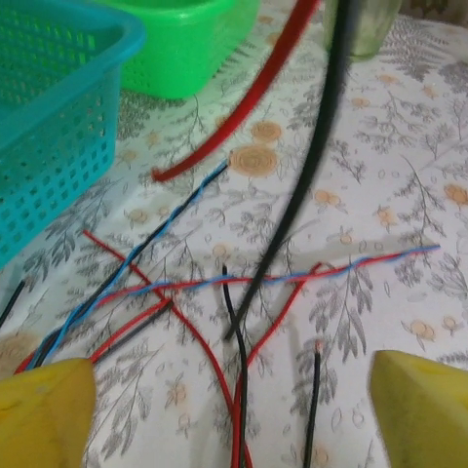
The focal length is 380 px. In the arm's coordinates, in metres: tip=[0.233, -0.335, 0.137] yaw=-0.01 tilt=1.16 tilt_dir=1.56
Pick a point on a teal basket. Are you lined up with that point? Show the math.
Teal basket: pixel (14, 78)
Going straight down, the gripper lands at: (232, 459)
Gap right in the image ≈ -0.179 m
Gap up in the image ≈ 0.274 m
Image right, in the arm's axes = (cos(yaw), sin(yaw)) = (cos(-0.01), sin(-0.01)) = (1.000, -0.010)
Image up, in the arm's axes = (-sin(yaw), cos(yaw)) = (0.010, 1.000)
Move = gap right × image right + gap up × image up = -0.179 × (1.000, -0.010) + 0.274 × (0.010, 1.000) = (-0.176, 0.276) m
New position = tip + move = (0.233, -0.335) + (-0.176, 0.276) = (0.057, -0.059) m
Distance to move = √((-0.176)² + 0.276²) = 0.327 m
Lined up (within 0.02 m)? 0.327 ≥ 0.02, so no
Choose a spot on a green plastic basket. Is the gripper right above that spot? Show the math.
Green plastic basket: pixel (194, 34)
Going straight down, the gripper lands at: (232, 459)
Gap right in the image ≈ -0.024 m
Gap up in the image ≈ 0.274 m
Image right, in the arm's axes = (cos(yaw), sin(yaw)) = (cos(-0.01), sin(-0.01)) = (1.000, -0.010)
Image up, in the arm's axes = (-sin(yaw), cos(yaw)) = (0.010, 1.000)
Move = gap right × image right + gap up × image up = -0.024 × (1.000, -0.010) + 0.274 × (0.010, 1.000) = (-0.021, 0.274) m
New position = tip + move = (0.233, -0.335) + (-0.021, 0.274) = (0.212, -0.061) m
Distance to move = √((-0.021)² + 0.274²) = 0.275 m
Lined up (within 0.02 m)? 0.275 ≥ 0.02, so no
